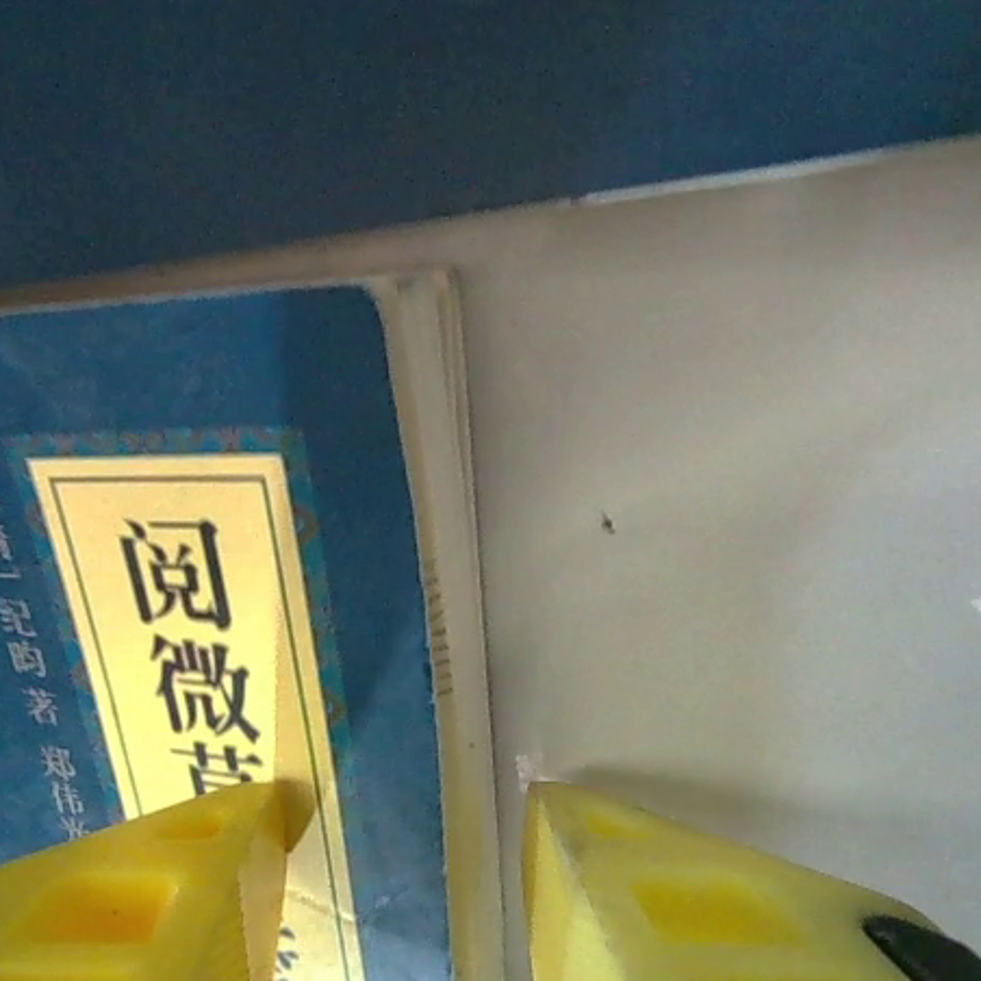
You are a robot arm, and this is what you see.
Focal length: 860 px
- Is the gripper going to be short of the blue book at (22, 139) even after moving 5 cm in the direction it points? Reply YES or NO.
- NO.
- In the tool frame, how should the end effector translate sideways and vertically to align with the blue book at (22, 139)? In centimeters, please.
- 3.8 cm to the left, then 6.8 cm up.
